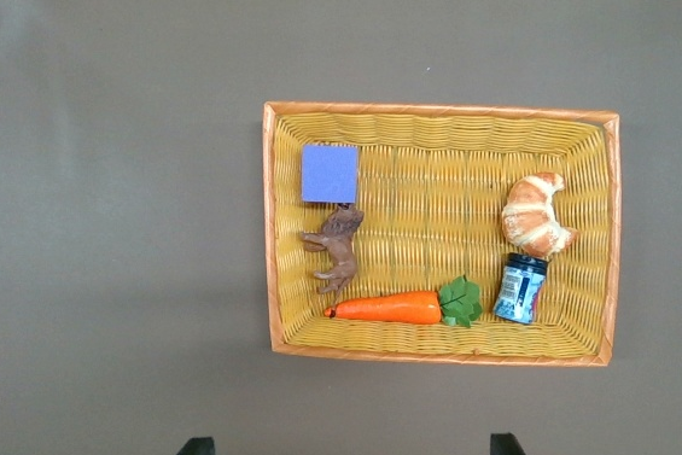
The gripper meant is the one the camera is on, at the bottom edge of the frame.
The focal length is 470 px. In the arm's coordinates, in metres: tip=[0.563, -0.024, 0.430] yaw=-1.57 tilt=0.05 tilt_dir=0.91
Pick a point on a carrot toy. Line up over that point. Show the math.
Carrot toy: at (456, 305)
Going straight down, the gripper lands at: (387, 291)
Error right in the image ≈ 0.083 m
Error up in the image ≈ -0.014 m
Image right, in the arm's axes = (cos(yaw), sin(yaw)) = (cos(-1.57), sin(-1.57)) = (0.001, -1.000)
Image up, in the arm's axes = (-sin(yaw), cos(yaw)) = (1.000, 0.001)
Move = error right · image right + error up · image up = 0.083 · (0.001, -1.000) + (-0.014) · (1.000, 0.001) = (-0.014, -0.083) m
Target = tip + move = (0.563, -0.024) + (-0.014, -0.083) = (0.549, -0.107) m
Distance to move = √((-0.014)² + (-0.083)²) = 0.084 m
Lined up to begin with (within 0.02 m)? 0.084 ≥ 0.02, so no
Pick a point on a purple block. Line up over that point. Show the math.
Purple block: at (330, 167)
Going straight down, the gripper lands at: (387, 291)
Error right in the image ≈ -0.058 m
Error up in the image ≈ 0.146 m
Image right, in the arm's axes = (cos(yaw), sin(yaw)) = (cos(-1.57), sin(-1.57)) = (0.001, -1.000)
Image up, in the arm's axes = (-sin(yaw), cos(yaw)) = (1.000, 0.001)
Move = error right · image right + error up · image up = -0.058 · (0.001, -1.000) + 0.146 · (1.000, 0.001) = (0.146, 0.058) m
Target = tip + move = (0.563, -0.024) + (0.146, 0.058) = (0.709, 0.034) m
Distance to move = √(0.146² + 0.058²) = 0.157 m
Lined up to begin with (within 0.02 m)? 0.157 ≥ 0.02, so no
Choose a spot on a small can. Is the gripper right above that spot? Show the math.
Small can: at (523, 270)
Going straight down, the gripper lands at: (387, 291)
Error right in the image ≈ 0.159 m
Error up in the image ≈ 0.028 m
Image right, in the arm's axes = (cos(yaw), sin(yaw)) = (cos(-1.57), sin(-1.57)) = (0.001, -1.000)
Image up, in the arm's axes = (-sin(yaw), cos(yaw)) = (1.000, 0.001)
Move = error right · image right + error up · image up = 0.159 · (0.001, -1.000) + 0.028 · (1.000, 0.001) = (0.028, -0.159) m
Target = tip + move = (0.563, -0.024) + (0.028, -0.159) = (0.591, -0.183) m
Distance to move = √(0.028² + (-0.159)²) = 0.161 m
Lined up (within 0.02 m)? 0.161 ≥ 0.02, so no
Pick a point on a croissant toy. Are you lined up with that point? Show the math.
Croissant toy: at (531, 227)
Going straight down, the gripper lands at: (387, 291)
Error right in the image ≈ 0.167 m
Error up in the image ≈ 0.077 m
Image right, in the arm's axes = (cos(yaw), sin(yaw)) = (cos(-1.57), sin(-1.57)) = (0.001, -1.000)
Image up, in the arm's axes = (-sin(yaw), cos(yaw)) = (1.000, 0.001)
Move = error right · image right + error up · image up = 0.167 · (0.001, -1.000) + 0.077 · (1.000, 0.001) = (0.077, -0.167) m
Target = tip + move = (0.563, -0.024) + (0.077, -0.167) = (0.640, -0.191) m
Distance to move = √(0.077² + (-0.167)²) = 0.184 m
Lined up (within 0.02 m)? 0.184 ≥ 0.02, so no
